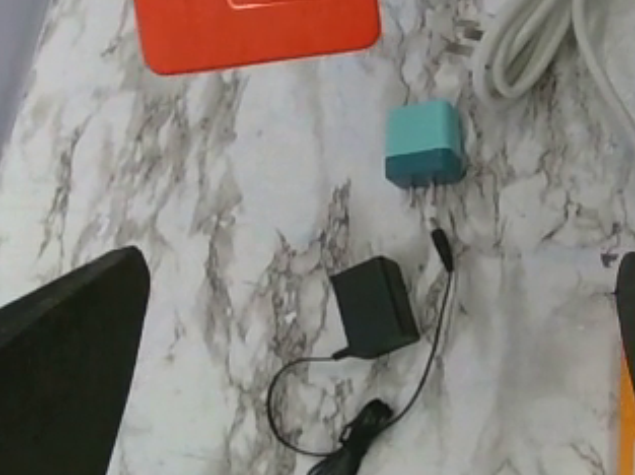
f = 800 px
Suppose the image is mirrored so that its left and right trade places. Is the small teal cube at (425, 132) then on the left or right side?
left
If the image centre were the origin and the x-axis pointed left, would the small teal cube at (425, 132)'s x value be positive or negative?
negative
If the picture were flipped upside down, would the small teal cube at (425, 132) be above the black adapter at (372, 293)?
no
